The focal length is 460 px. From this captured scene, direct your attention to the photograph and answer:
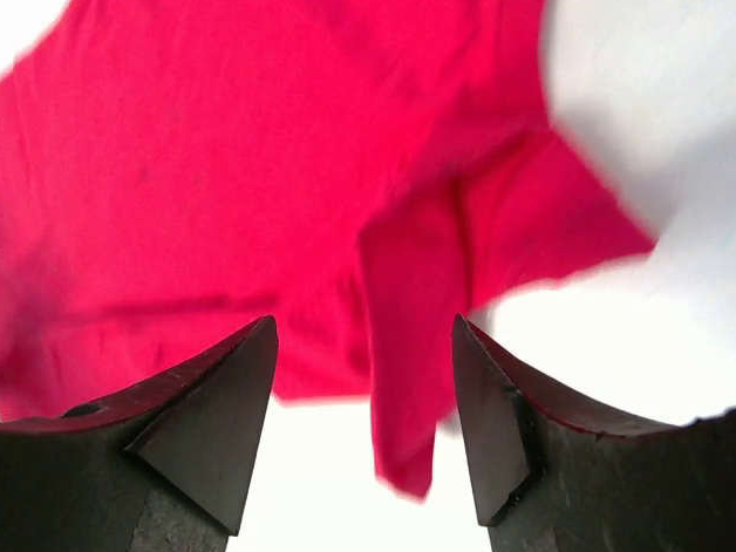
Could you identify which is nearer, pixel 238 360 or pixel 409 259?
pixel 238 360

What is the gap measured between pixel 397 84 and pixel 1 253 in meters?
0.45

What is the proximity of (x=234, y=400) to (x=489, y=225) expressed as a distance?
0.512ft

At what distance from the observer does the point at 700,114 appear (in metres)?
0.18

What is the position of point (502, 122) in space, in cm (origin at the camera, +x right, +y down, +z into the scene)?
(6.2, -7.1, 21.0)

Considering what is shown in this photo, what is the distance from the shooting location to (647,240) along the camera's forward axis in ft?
0.63

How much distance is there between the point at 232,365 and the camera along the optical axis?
105 mm

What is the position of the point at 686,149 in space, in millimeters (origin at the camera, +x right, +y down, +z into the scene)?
(129, -51, 181)

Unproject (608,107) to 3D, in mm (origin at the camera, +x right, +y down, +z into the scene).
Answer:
(102, -71, 190)

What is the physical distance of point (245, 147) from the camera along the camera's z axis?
0.931 ft

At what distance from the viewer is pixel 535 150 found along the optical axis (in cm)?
20.6

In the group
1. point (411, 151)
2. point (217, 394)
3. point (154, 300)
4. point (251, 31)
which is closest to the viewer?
point (217, 394)

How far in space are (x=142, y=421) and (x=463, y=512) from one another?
0.25 m

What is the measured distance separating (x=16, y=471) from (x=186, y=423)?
0.03 meters

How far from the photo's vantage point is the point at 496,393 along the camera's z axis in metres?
0.09

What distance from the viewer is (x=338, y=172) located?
256 mm

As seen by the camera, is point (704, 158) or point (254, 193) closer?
point (704, 158)

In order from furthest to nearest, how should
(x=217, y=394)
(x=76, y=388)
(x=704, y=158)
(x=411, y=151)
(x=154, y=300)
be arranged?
(x=76, y=388) → (x=154, y=300) → (x=411, y=151) → (x=704, y=158) → (x=217, y=394)

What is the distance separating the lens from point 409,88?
0.23 metres

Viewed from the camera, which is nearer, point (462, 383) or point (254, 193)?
point (462, 383)

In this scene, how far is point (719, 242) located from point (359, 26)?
0.630 feet

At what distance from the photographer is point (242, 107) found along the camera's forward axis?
0.912 ft

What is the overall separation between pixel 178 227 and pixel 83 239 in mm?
118
